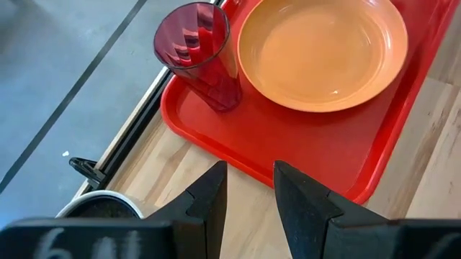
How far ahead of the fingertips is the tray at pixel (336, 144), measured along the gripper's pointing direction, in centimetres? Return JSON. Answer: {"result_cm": 21.7}
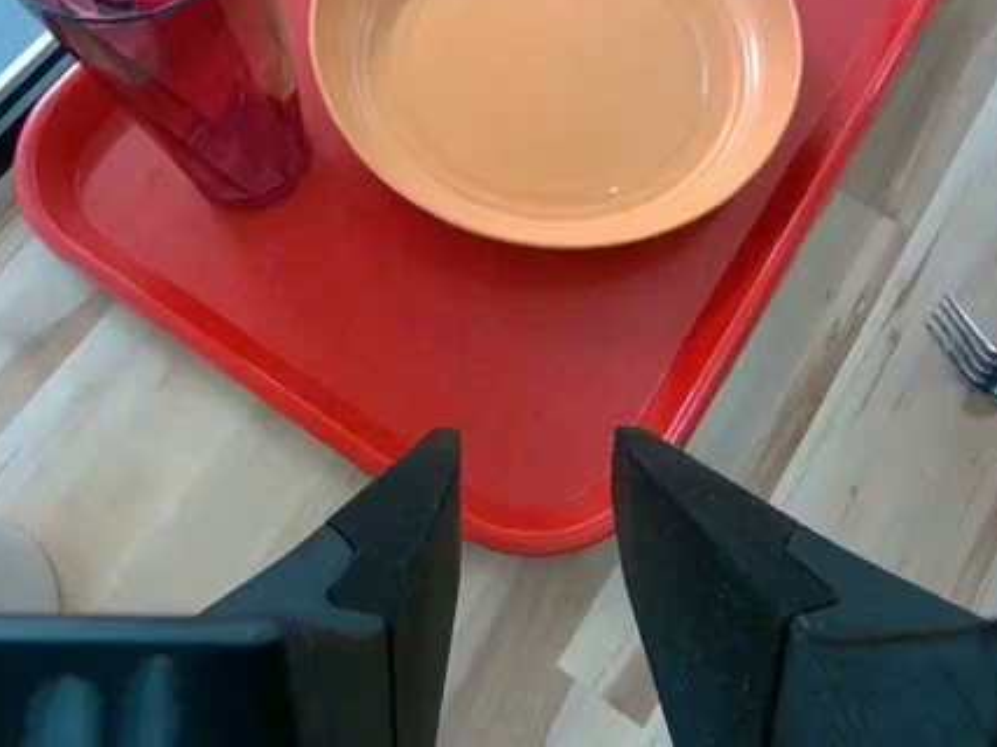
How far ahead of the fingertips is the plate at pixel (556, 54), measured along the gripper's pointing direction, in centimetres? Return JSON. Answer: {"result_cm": 34.3}
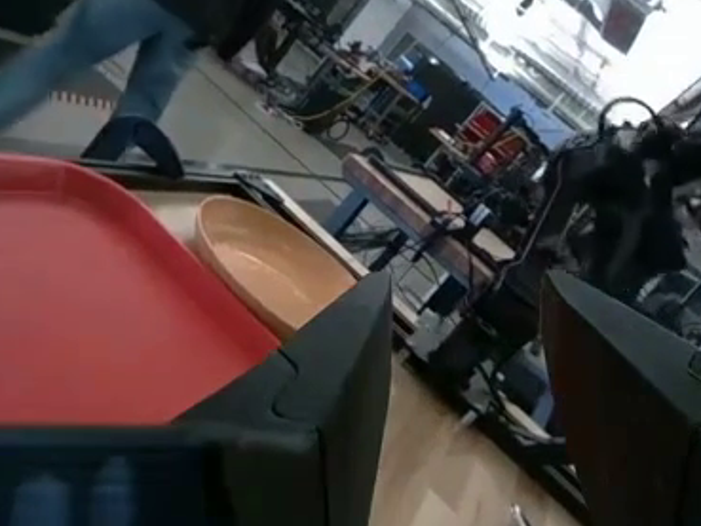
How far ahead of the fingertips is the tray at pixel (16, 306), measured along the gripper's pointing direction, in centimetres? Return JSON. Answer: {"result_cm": 23.2}
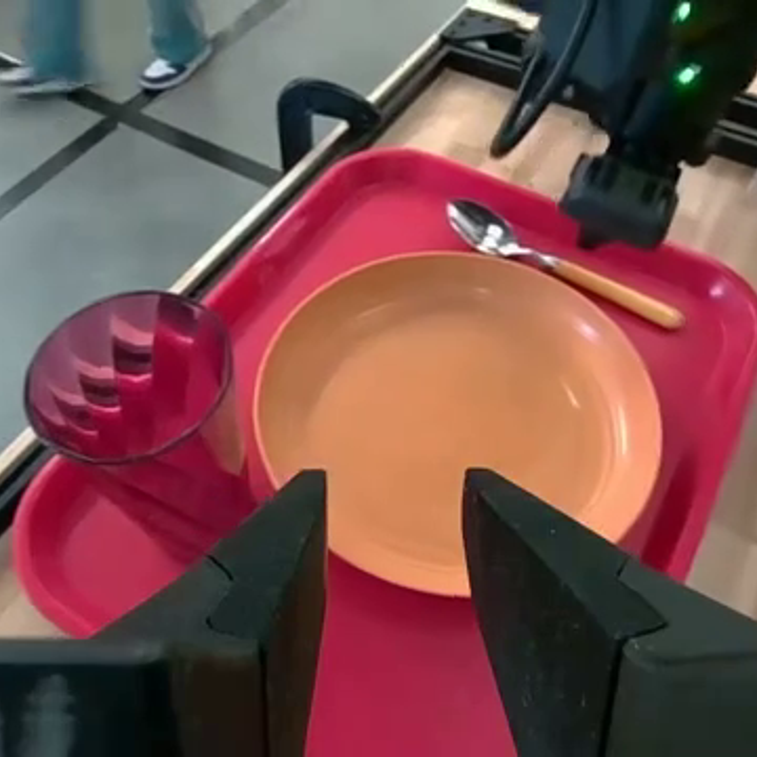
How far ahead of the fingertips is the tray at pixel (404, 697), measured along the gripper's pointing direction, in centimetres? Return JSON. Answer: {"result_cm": 18.5}
